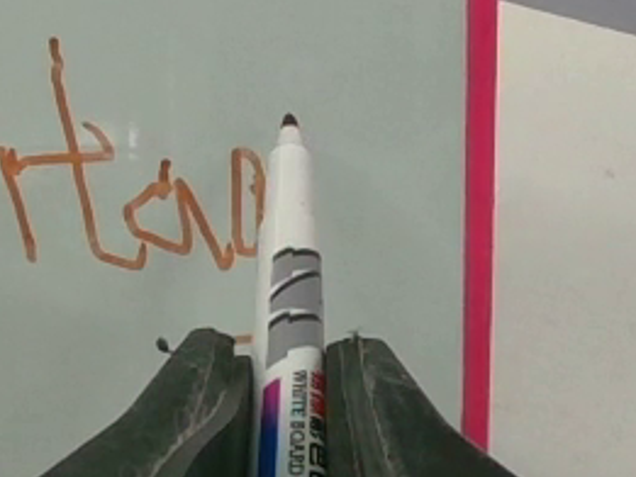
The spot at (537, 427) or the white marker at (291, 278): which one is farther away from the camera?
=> spot at (537, 427)
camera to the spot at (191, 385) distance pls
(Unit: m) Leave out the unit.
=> 0.117
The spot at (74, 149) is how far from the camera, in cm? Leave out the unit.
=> 22.3
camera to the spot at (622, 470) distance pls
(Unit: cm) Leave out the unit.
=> 39.6
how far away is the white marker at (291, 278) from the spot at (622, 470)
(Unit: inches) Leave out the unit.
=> 11.2
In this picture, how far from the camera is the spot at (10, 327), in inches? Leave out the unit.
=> 9.4
